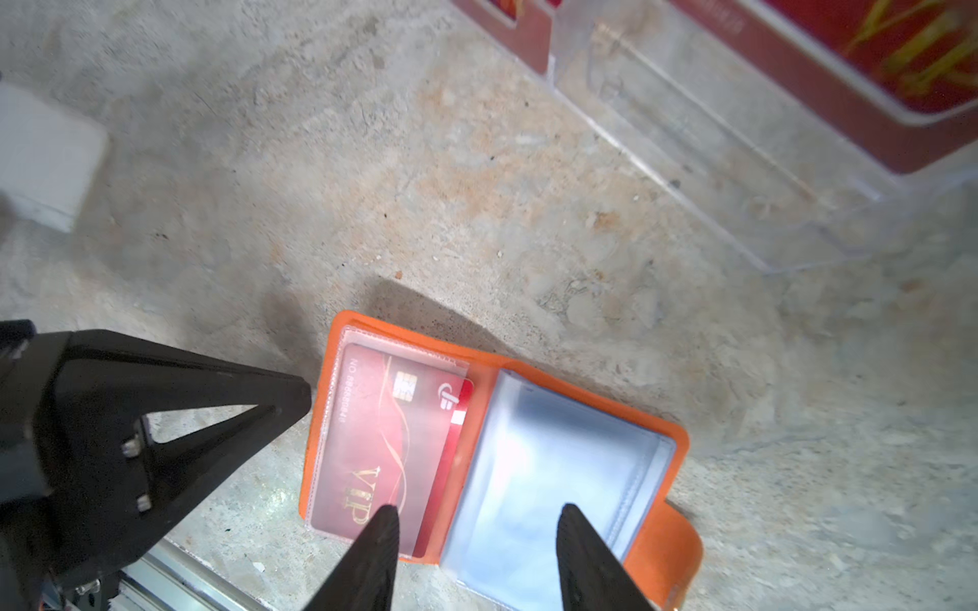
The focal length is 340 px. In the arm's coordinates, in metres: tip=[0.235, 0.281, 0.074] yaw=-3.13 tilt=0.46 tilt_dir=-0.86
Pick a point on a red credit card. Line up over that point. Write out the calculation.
Red credit card: pixel (395, 401)
Spot straight below the gripper: (504, 445)
Offset right in the image ≈ -0.044 m
Offset up in the image ≈ 0.017 m
Image right, in the arm's axes = (cos(yaw), sin(yaw)) = (cos(-3.13), sin(-3.13)) = (-1.000, -0.012)
Image up, in the arm's axes = (-sin(yaw), cos(yaw)) = (0.012, -1.000)
Move = offset right × image right + offset up × image up = -0.044 × (-1.000, -0.012) + 0.017 × (0.012, -1.000) = (0.044, -0.016) m
New position = tip + move = (0.235, 0.281) + (0.044, -0.016) = (0.279, 0.265) m
Length of the move = √(0.044² + (-0.016)²) = 0.047 m
Already lined up (within 0.02 m)? 0.047 ≥ 0.02, so no
